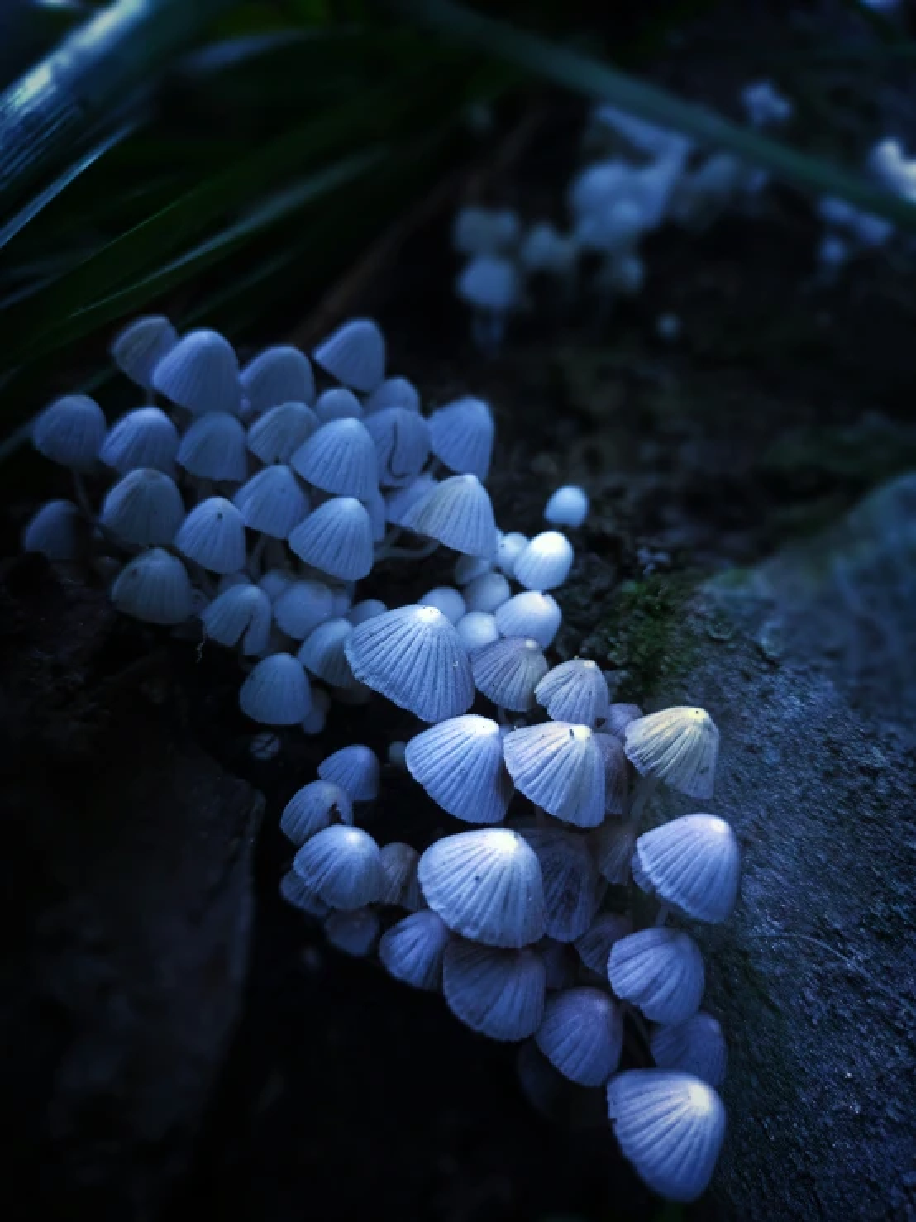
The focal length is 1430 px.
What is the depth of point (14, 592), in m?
0.16
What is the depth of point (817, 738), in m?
0.15
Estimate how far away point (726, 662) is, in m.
0.15
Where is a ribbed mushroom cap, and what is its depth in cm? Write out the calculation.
Position in the image: (668, 1130)
Edges: (635, 1070), (701, 1191)
Span in the image = sqrt((701 - 635)^2 + (1191 - 1070)^2) = 138 px
Actual span: about 1.2 cm
Distance from the camera = focal length * actual span / span in the image = 1430 * 1.2 / 138 = 12.4 cm
